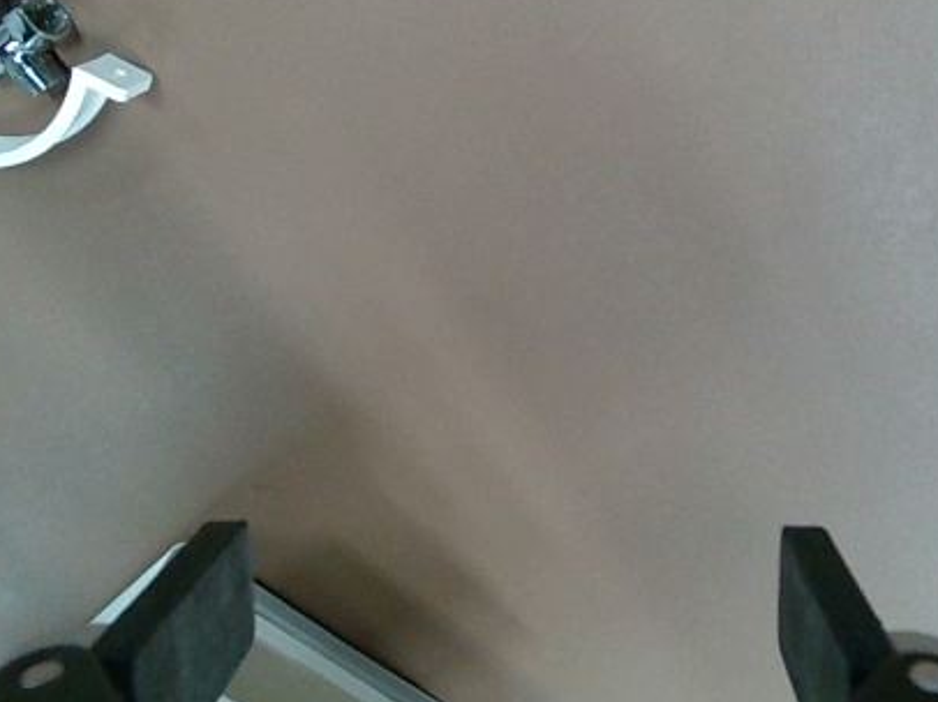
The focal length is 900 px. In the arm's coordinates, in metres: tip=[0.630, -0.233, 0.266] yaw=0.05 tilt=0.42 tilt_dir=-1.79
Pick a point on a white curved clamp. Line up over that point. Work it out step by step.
White curved clamp: pixel (98, 81)
Spot straight below the gripper: (613, 89)
Gap right in the picture ~ -0.234 m
Gap up in the picture ~ 0.008 m
Picture right, in the arm's axes = (cos(yaw), sin(yaw)) = (cos(0.05), sin(0.05)) = (0.999, 0.050)
Picture up, in the arm's axes = (-sin(yaw), cos(yaw)) = (-0.050, 0.999)
Move = gap right * picture right + gap up * picture up = -0.234 * (0.999, 0.050) + 0.008 * (-0.050, 0.999) = (-0.234, -0.004) m
New position = tip + move = (0.630, -0.233) + (-0.234, -0.004) = (0.396, -0.237) m
Length of the move = sqrt((-0.234)**2 + (-0.004)**2) = 0.234 m
Lined up before the move (within 0.02 m)? 0.234 >= 0.02, so no
